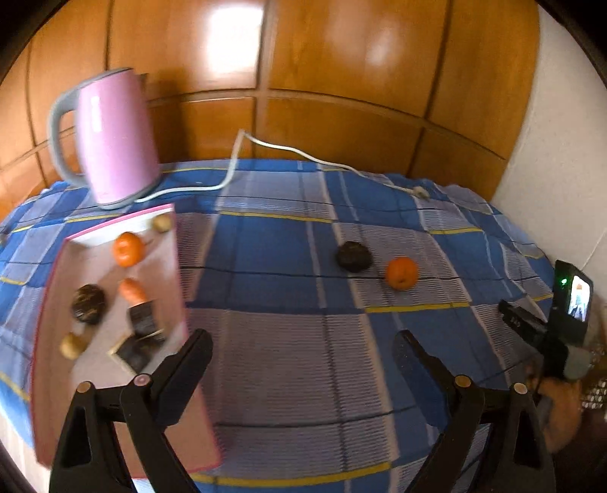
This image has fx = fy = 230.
open gripper how much for the dark lumpy fruit seen at 353,255? A rough figure will do.
Answer:
0.04 m
Please identify which of the blue plaid bedspread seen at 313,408 and the dark lumpy fruit seen at 353,255 is nearest the camera.
Answer:
the blue plaid bedspread
Where along the depth axis is the pink kettle, counting from the camera? A rough figure will do.
Answer:
0.25 m
